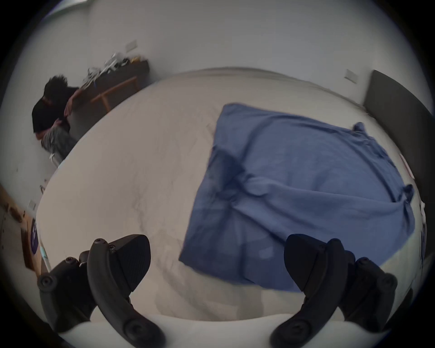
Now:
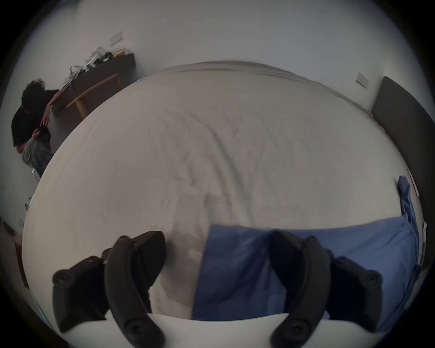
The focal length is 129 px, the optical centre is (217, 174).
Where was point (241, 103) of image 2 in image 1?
[230, 96]
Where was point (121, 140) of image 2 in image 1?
[158, 114]
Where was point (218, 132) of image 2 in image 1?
[214, 108]
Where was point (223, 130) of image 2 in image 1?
[217, 107]
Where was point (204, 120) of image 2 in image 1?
[207, 104]
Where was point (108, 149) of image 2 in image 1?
[149, 118]
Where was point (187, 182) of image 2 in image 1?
[198, 123]
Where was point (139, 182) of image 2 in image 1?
[174, 125]
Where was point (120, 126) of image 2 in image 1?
[155, 108]
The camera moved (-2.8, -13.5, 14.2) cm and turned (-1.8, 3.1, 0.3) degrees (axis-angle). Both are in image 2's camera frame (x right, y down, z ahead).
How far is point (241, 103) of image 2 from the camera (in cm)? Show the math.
In image 1: (230, 96)
Lens distortion: too large to triangulate
Depth ≈ 24.2 cm
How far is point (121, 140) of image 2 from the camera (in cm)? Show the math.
In image 1: (158, 114)
Lens distortion: too large to triangulate
Depth ≈ 18.4 cm
